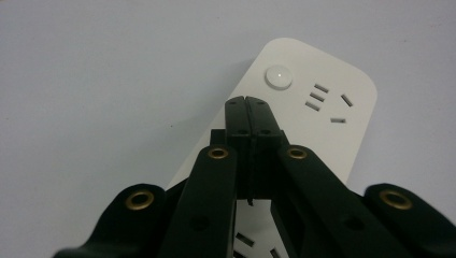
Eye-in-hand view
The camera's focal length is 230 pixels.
Operator: Does the round button at x=278, y=77 have a width larger than 30 millimeters? Return a boolean.
Robot: false
Operator: Hey, the place where the round button at x=278, y=77 is: how would the power strip at x=318, y=92 have to move to get there, in the camera's left/right, up/down and forward/back? Measure in mm. A rough figure will do.
Robot: 22 millimeters to the left, then 8 millimeters up, then 1 millimeter forward
